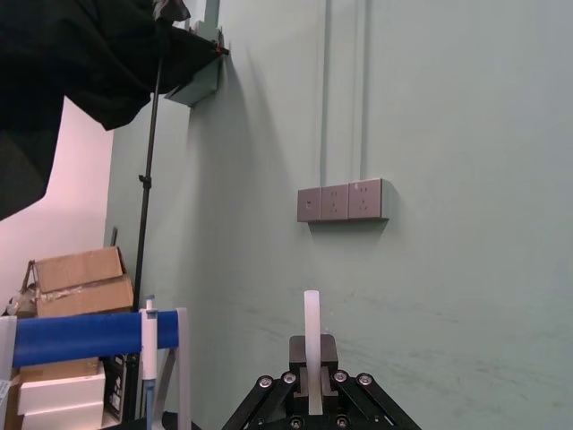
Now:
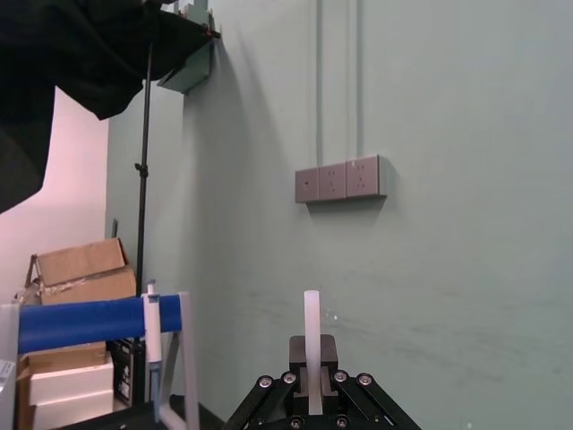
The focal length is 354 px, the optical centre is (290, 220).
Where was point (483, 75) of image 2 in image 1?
[488, 106]
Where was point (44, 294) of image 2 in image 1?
[39, 301]
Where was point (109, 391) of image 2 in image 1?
[99, 403]
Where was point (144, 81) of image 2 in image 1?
[152, 94]
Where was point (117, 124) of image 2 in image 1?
[122, 132]
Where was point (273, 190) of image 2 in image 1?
[275, 207]
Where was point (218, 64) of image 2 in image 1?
[225, 80]
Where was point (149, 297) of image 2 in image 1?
[148, 313]
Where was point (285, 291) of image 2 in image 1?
[283, 309]
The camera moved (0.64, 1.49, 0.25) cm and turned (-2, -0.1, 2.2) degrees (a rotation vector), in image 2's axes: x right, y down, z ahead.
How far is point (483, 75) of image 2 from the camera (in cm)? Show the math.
Same point in image 1: (488, 106)
Lens distortion: small
With the camera's turn undone = (488, 106) rotated by (2, 0.1, -2.2) degrees = (486, 84)
Shift in y = 84 - 75 = 9 px, too small to triangulate
Depth by eye ≈ 63.1 cm
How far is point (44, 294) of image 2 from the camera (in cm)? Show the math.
Same point in image 1: (39, 301)
Lens distortion: small
With the camera's turn undone = (39, 301) rotated by (2, 0.1, -2.2) degrees = (45, 297)
Shift in y = 297 - 294 = 3 px, too small to triangulate
Depth by eye ≈ 153.2 cm
